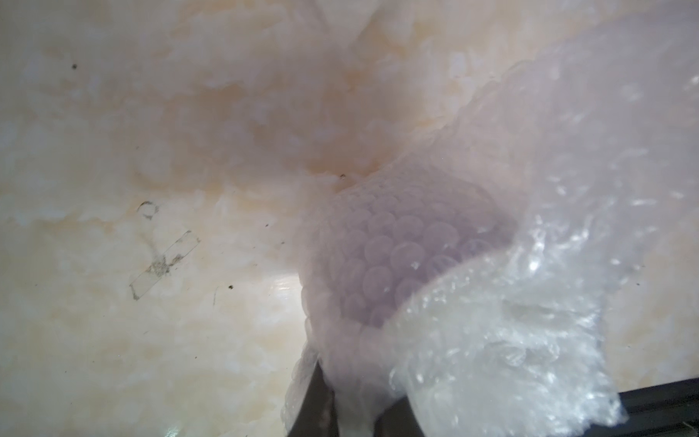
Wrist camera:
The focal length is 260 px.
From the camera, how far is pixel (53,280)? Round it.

Roughly 8 in from the viewpoint.

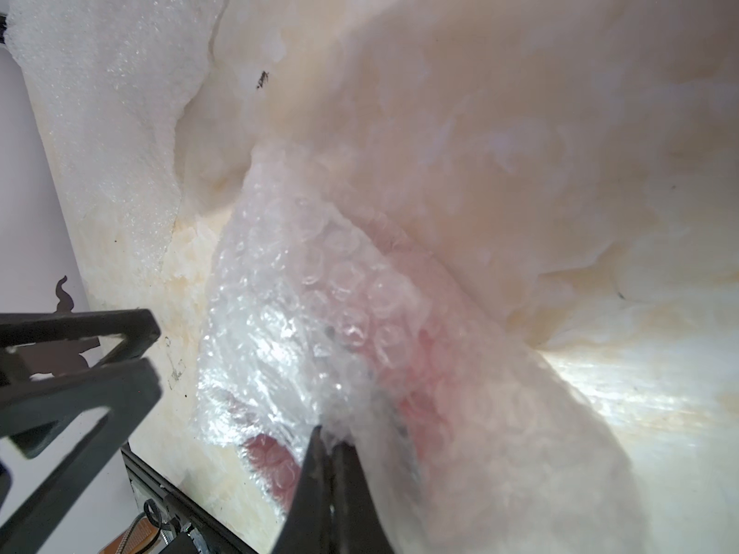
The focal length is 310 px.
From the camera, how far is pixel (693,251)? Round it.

Roughly 5 in from the viewpoint.

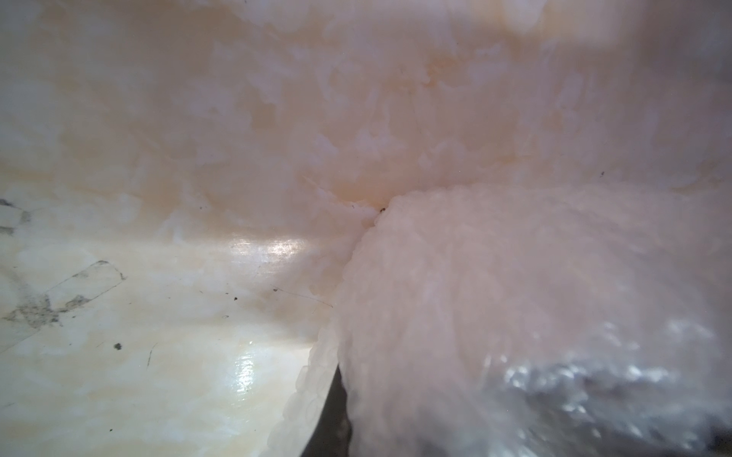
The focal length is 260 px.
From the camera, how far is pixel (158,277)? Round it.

Roughly 4 in from the viewpoint.

